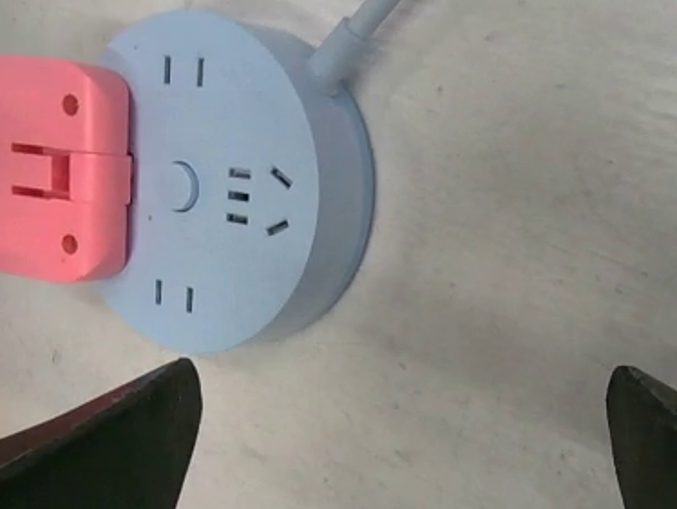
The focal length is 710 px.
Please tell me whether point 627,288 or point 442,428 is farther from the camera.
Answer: point 442,428
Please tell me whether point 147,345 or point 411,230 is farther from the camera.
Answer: point 147,345
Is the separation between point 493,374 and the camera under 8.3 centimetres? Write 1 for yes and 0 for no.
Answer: 0
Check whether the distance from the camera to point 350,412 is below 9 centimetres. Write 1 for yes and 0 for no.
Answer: 0
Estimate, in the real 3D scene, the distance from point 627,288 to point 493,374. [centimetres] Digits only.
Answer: 4.5
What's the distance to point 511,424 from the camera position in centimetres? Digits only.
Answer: 19.6
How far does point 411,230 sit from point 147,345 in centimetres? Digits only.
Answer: 11.9
